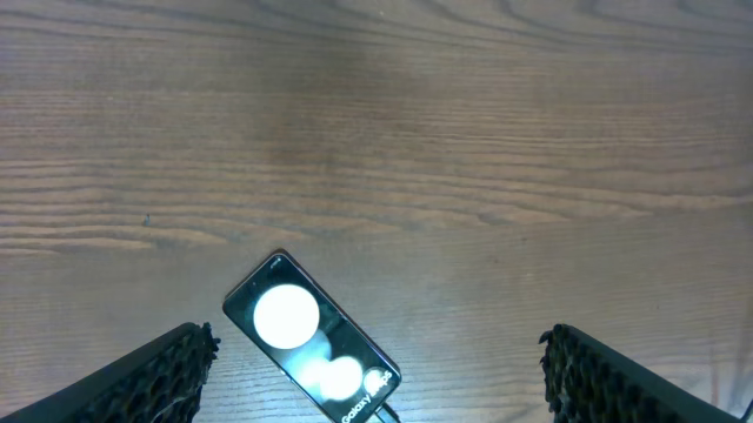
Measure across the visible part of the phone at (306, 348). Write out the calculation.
Physical size ≈ 7.2 cm
Edge pixels: (283, 372), (344, 312)
Size in pixels = sqrt((344 - 283)^2 + (372 - 312)^2) = 86 px
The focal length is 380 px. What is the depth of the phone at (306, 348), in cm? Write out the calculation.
Distance = focal length * physical size / size in pixels = 380 * 7.2 / 86 = 31.8 cm
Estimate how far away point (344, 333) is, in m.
0.343
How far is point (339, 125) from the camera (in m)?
0.371
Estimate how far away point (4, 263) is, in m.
0.308
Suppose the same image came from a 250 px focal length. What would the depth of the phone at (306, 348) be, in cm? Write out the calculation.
Distance = focal length * physical size / size in pixels = 250 * 7.2 / 86 = 20.9 cm
